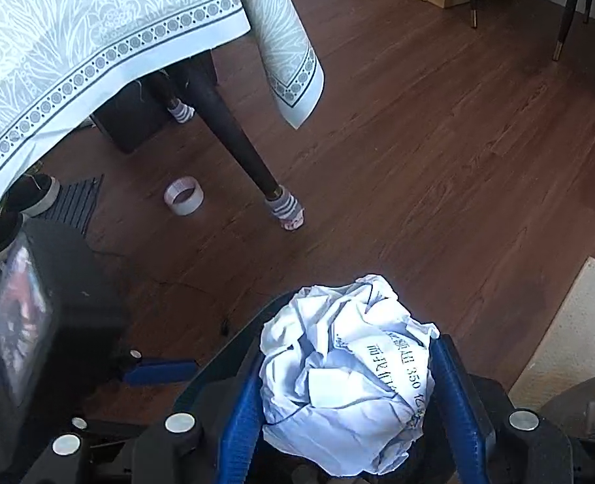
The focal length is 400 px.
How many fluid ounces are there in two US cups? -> There are 16 US fluid ounces in two US cups.
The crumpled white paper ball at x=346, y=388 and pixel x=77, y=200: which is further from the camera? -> pixel x=77, y=200
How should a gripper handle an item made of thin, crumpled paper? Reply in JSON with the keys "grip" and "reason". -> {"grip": "light and even", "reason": "thin paper squashes and tears easily"}
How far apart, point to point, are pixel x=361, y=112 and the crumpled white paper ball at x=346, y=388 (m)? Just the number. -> 0.907
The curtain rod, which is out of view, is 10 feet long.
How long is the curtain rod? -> The curtain rod is 10 feet long.
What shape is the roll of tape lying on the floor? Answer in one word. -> Ring
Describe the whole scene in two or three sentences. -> A gripper with blue-lined fingers holds a crumpled ball of white printed paper above a dark container. Below is a dark reddish-brown wood-look floor with a roll of tape lying on it. At the upper left, a table with a patterned cloth stands on dark legs with striped sock-like covers.
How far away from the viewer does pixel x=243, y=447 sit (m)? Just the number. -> 0.086
